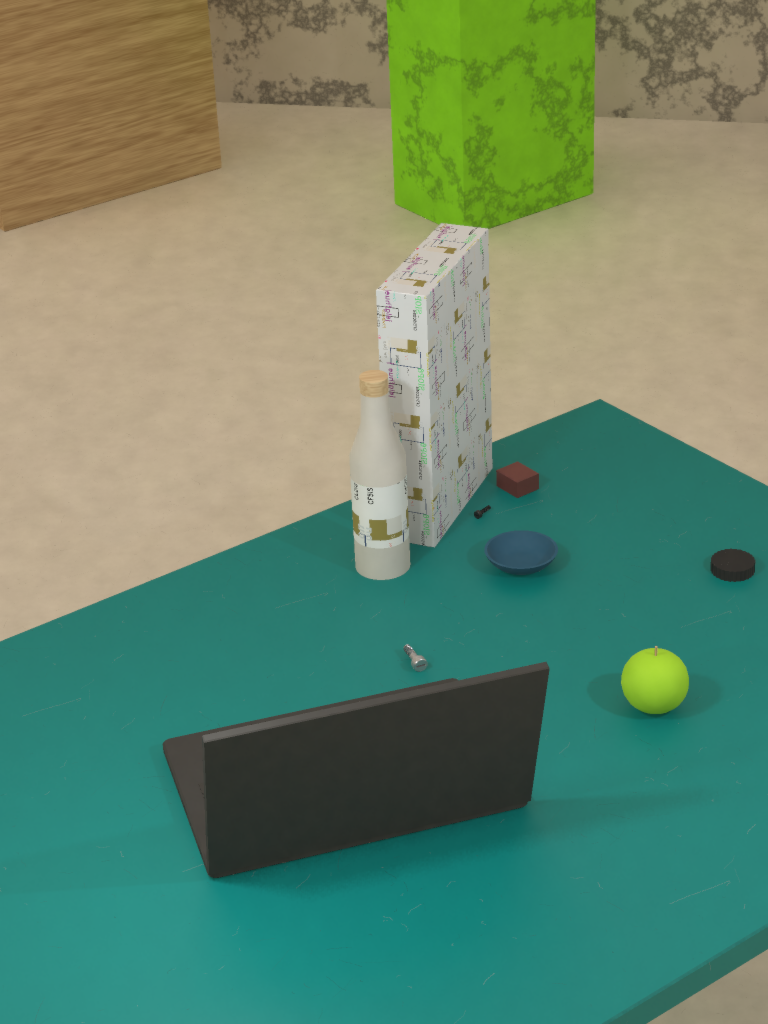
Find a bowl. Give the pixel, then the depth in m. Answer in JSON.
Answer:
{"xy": [521, 551], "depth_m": 2.259}

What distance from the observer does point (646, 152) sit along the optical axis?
5.171 meters

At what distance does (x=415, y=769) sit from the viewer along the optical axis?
1.791m

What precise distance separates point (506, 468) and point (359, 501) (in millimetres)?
259

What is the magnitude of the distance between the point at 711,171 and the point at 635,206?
0.291 metres

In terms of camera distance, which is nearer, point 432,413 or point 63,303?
point 432,413

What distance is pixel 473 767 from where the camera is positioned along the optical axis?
181.5 cm

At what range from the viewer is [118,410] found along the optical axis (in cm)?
407.5

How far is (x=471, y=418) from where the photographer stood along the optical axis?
232.7 cm

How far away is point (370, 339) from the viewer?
430.6 cm

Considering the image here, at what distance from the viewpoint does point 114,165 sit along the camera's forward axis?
16.413 feet

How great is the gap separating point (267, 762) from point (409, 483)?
0.595m

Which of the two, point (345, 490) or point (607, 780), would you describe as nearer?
point (607, 780)

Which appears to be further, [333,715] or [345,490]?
[345,490]

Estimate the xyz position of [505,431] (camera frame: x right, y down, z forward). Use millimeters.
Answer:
(232, -154, 3933)

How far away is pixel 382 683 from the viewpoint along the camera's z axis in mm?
2062

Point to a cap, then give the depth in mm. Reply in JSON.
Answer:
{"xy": [732, 565], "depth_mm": 2201}

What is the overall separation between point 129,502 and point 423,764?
2.044 m

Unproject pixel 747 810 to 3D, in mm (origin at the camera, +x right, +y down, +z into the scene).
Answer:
(329, 270, 1866)
